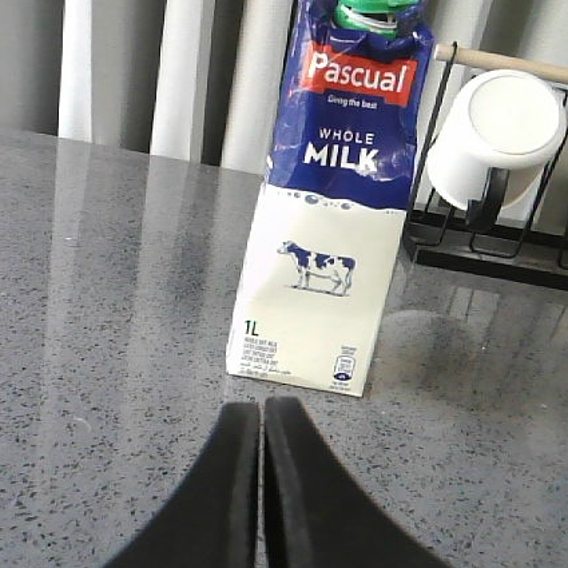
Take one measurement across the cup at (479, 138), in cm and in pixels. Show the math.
Physical size ≈ 8.4 cm
Edges: (447, 118), (539, 175)
Size in the image = sqrt((539 - 447)^2 + (175 - 118)^2) = 108 px
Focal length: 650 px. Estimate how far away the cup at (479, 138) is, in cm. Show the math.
Distance from the camera = focal length * physical size / size in the image = 650 * 8.4 / 108 = 50.6 cm
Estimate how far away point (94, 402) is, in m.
0.312
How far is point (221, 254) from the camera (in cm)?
51.6
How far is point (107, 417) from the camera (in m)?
0.304
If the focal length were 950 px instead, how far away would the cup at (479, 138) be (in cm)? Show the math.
Distance from the camera = focal length * physical size / size in the image = 950 * 8.4 / 108 = 73.9 cm
